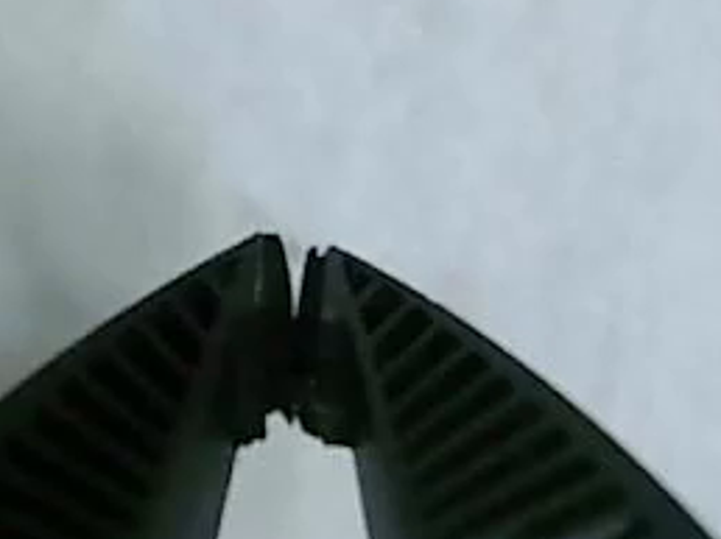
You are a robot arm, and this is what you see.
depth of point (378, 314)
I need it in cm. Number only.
12.8

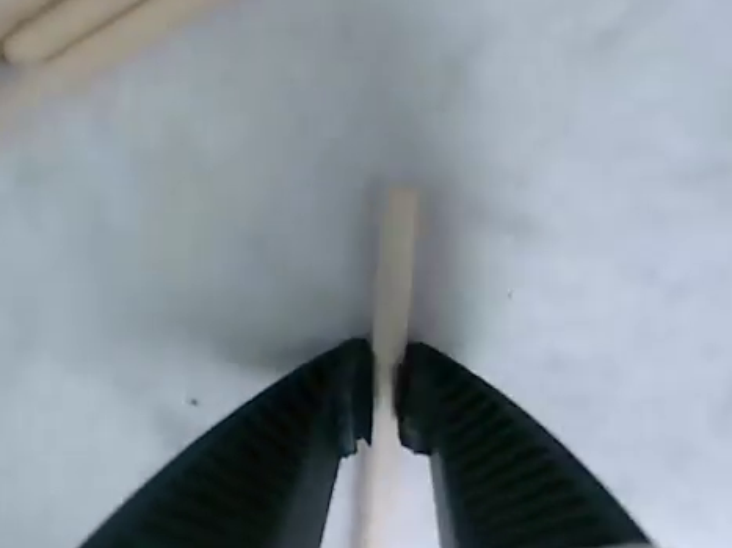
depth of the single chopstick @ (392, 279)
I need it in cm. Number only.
13.9

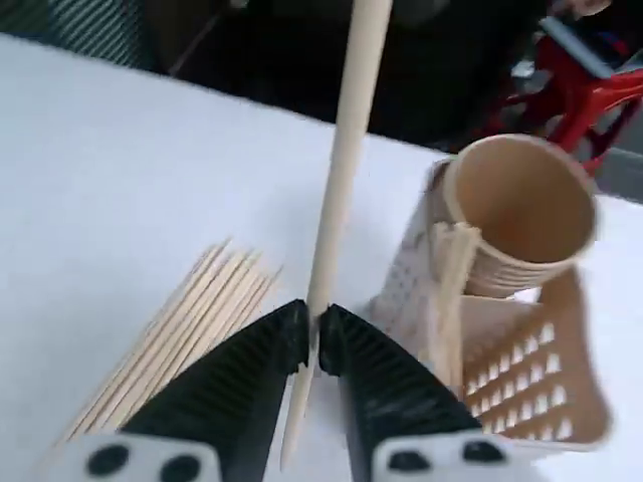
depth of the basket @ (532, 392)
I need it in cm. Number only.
25.3

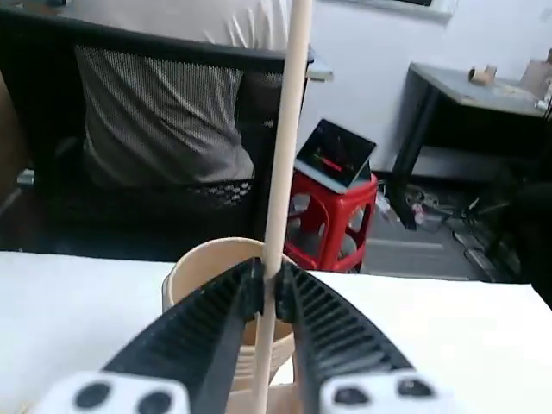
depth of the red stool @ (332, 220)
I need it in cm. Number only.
130.6

